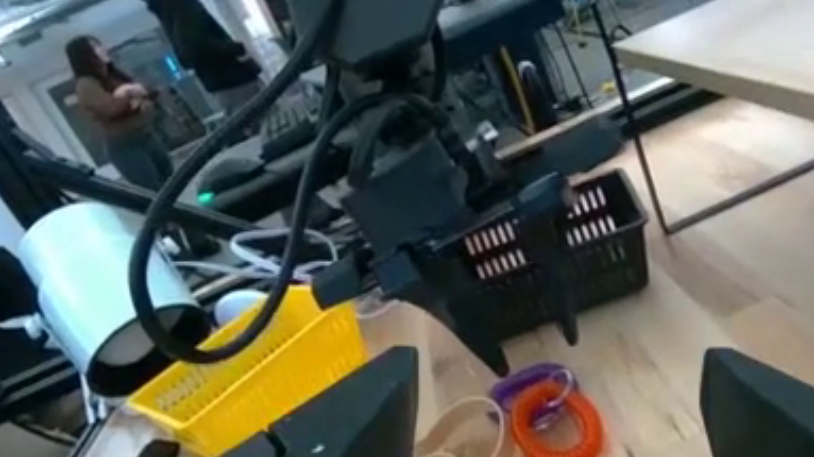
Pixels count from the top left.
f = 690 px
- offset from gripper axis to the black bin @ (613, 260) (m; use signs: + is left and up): -0.066, -0.105
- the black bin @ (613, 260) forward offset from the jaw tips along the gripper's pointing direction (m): 0.330
